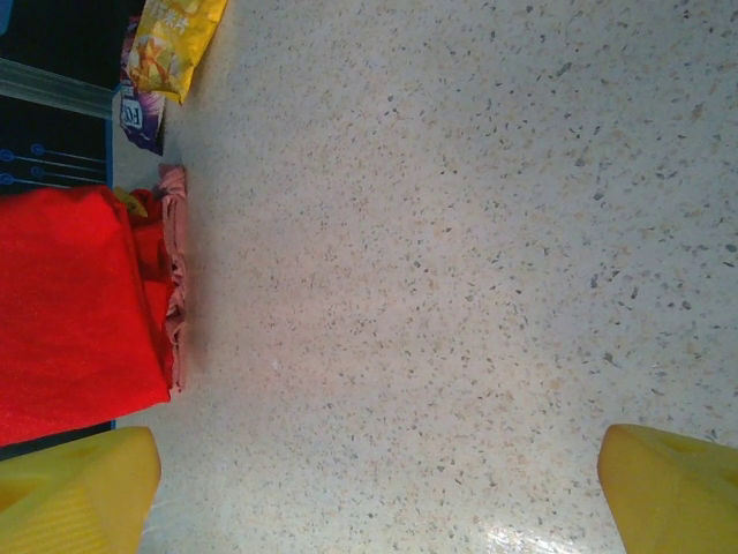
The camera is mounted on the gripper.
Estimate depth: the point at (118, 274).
About 16.6 inches.
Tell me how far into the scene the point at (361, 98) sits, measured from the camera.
About 11.7 inches.
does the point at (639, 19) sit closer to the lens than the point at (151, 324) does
Yes.
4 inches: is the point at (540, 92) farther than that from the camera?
Yes.
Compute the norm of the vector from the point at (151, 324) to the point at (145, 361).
About 1.4 inches.
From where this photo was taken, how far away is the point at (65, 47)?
About 25.6 inches.
